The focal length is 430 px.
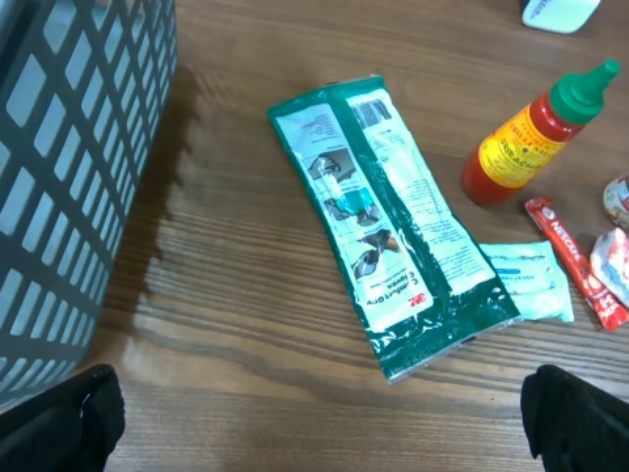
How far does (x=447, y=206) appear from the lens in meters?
0.418

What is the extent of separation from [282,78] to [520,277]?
32.6cm

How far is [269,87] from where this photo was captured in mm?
466

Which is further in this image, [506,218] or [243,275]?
[506,218]

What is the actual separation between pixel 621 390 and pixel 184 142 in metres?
0.495

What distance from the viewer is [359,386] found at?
14.51 inches

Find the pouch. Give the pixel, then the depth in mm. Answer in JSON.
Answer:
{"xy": [393, 224], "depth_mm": 401}

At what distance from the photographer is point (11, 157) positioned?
17.7 cm

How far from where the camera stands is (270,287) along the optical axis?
38.8 centimetres

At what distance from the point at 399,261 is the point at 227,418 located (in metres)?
0.198

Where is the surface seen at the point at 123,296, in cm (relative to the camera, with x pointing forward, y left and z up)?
(36.8, 16.3, -5.2)

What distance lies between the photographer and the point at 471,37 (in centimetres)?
53.9

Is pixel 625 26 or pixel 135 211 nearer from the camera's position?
pixel 135 211

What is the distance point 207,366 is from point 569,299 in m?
0.341

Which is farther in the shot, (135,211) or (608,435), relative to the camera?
(135,211)

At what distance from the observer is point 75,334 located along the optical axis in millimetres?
299

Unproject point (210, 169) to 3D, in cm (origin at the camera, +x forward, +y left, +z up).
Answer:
(42.0, 10.2, 6.5)

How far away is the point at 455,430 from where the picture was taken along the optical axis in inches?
14.44
